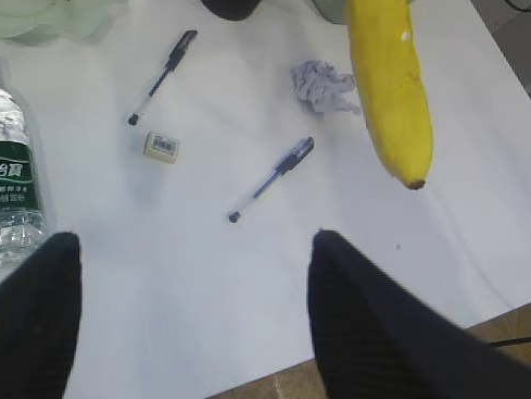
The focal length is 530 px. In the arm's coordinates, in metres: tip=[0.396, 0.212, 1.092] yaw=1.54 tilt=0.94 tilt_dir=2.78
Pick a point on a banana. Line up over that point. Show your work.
Banana: pixel (384, 54)
Where the gripper would land: (2, 374)
Error right in the image ≈ 0.158 m
Error up in the image ≈ 0.161 m
Image right, in the arm's axes = (cos(yaw), sin(yaw)) = (cos(1.54), sin(1.54)) = (0.031, 1.000)
Image up, in the arm's axes = (-sin(yaw), cos(yaw)) = (-1.000, 0.031)
Move = error right × image right + error up × image up = 0.158 × (0.031, 1.000) + 0.161 × (-1.000, 0.031) = (-0.156, 0.163) m
Target = tip + move = (0.396, 0.212) + (-0.156, 0.163) = (0.240, 0.375) m
Length of the move = √((-0.156)² + 0.163²) = 0.226 m
Already lined up (within 0.02 m)? 0.226 ≥ 0.02, so no
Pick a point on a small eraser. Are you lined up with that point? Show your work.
Small eraser: pixel (162, 147)
Where the gripper would land: (2, 374)
Error right in the image ≈ 0.111 m
Error up in the image ≈ 0.199 m
Image right, in the arm's axes = (cos(yaw), sin(yaw)) = (cos(1.54), sin(1.54)) = (0.031, 1.000)
Image up, in the arm's axes = (-sin(yaw), cos(yaw)) = (-1.000, 0.031)
Move = error right × image right + error up × image up = 0.111 × (0.031, 1.000) + 0.199 × (-1.000, 0.031) = (-0.196, 0.117) m
Target = tip + move = (0.396, 0.212) + (-0.196, 0.117) = (0.200, 0.329) m
Length of the move = √((-0.196)² + 0.117²) = 0.228 m
Lined up (within 0.02 m)? 0.228 ≥ 0.02, so no
